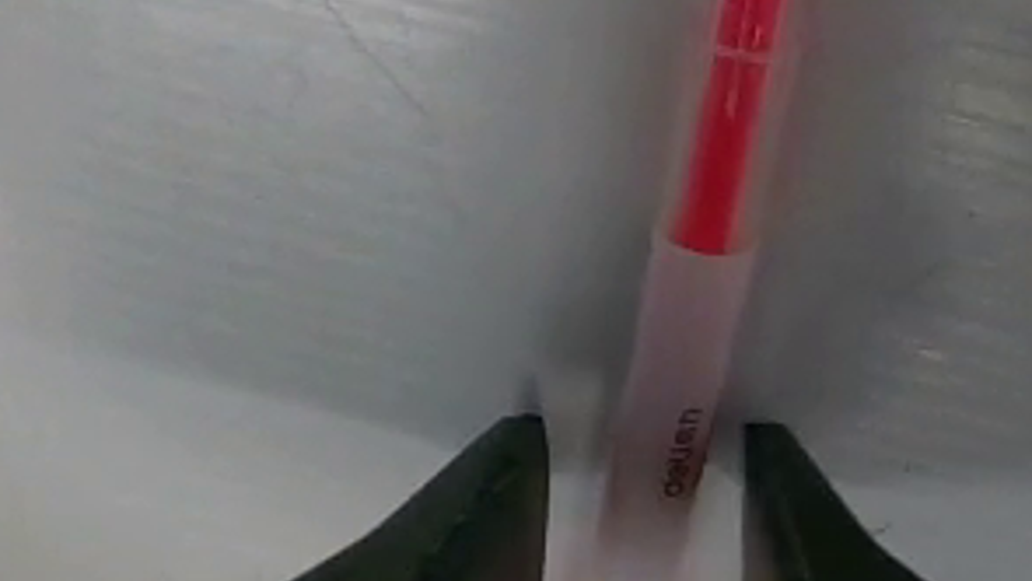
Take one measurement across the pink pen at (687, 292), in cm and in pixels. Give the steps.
True span ≈ 1.0 cm
Opposite edges: (643, 283), (743, 304)
Span in pixels = sqrt((743 - 643)^2 + (304 - 283)^2) = 102 px
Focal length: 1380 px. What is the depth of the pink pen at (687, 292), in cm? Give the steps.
Depth = focal length * true span / span in pixels = 1380 * 1.0 / 102 = 13.5 cm
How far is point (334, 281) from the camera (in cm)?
13.9
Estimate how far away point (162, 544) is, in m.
0.161
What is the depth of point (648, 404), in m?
0.144
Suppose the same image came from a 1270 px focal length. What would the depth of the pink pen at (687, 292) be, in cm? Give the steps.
Depth = focal length * true span / span in pixels = 1270 * 1.0 / 102 = 12.5 cm
